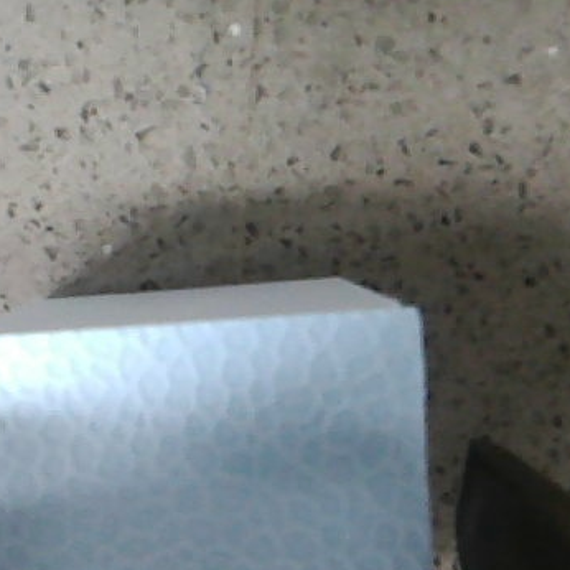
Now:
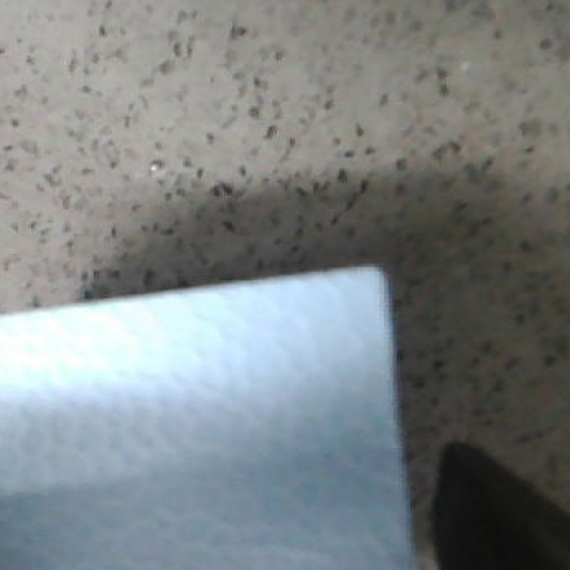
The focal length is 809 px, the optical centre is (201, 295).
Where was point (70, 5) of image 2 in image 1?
out of view
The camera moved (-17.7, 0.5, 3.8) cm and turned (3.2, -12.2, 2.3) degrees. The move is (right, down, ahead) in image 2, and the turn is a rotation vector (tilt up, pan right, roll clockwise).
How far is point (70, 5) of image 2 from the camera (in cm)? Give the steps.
In image 1: out of view, so can't triangulate
Depth by eye ≈ 16.9 cm
